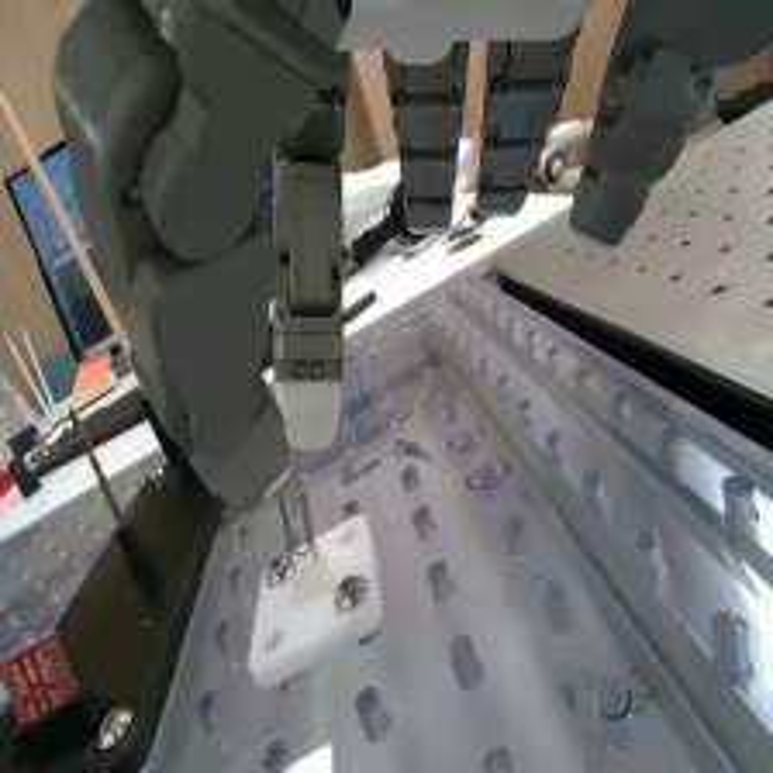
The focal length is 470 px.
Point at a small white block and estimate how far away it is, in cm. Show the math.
Location: (319, 619)
Endpoints: (250, 638), (375, 565)
Span in the image = sqrt((375 - 250)^2 + (638 - 565)^2) = 145 px
Actual span: about 4.0 cm
Distance from the camera = focal length * actual span / span in the image = 470 * 4.0 / 145 = 13.0 cm
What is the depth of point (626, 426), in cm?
15.0
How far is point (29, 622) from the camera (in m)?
0.236
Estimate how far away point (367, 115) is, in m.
2.321
